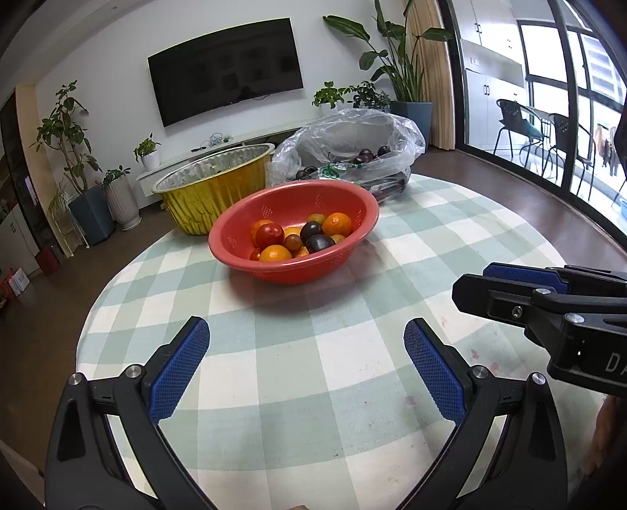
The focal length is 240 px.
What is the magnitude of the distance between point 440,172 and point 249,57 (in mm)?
1966

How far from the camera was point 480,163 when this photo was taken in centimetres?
187.6

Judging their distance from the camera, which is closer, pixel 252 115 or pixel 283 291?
pixel 283 291

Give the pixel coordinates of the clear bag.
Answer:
(353, 134)

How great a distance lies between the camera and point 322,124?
398 millimetres

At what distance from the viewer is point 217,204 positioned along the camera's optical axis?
0.353m

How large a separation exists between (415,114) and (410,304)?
7.493ft

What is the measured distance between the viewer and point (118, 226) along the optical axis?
6.828ft

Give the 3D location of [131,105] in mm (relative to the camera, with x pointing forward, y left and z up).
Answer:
(1529, 1660, 1390)

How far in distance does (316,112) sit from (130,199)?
1984 millimetres

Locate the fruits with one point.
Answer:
[300, 240]

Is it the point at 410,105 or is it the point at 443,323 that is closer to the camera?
the point at 443,323

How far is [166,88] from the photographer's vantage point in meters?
1.557

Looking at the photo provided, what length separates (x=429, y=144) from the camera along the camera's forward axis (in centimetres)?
234.8

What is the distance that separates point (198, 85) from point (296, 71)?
2.984ft

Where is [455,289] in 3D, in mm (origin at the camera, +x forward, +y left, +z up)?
(105, -76, -19)

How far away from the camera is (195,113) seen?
70.48 inches

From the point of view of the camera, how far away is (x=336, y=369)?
173 mm

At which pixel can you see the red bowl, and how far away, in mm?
[243,234], 317 mm

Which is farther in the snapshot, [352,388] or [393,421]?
[352,388]

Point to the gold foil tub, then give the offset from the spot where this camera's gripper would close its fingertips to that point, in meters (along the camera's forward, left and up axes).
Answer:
(212, 196), offset (0.212, 0.141, 0.119)
